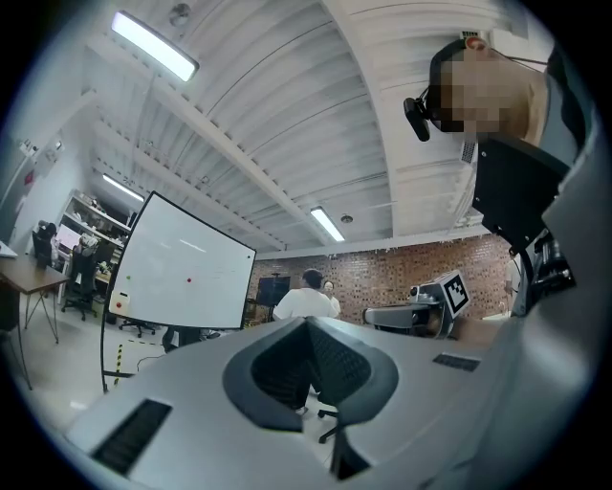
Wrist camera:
[INFO] viewer distance to the whiteboard: 1.1 metres.
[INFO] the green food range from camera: Not found.
[INFO] the point at (288, 203) depth estimate: 2.9 metres.
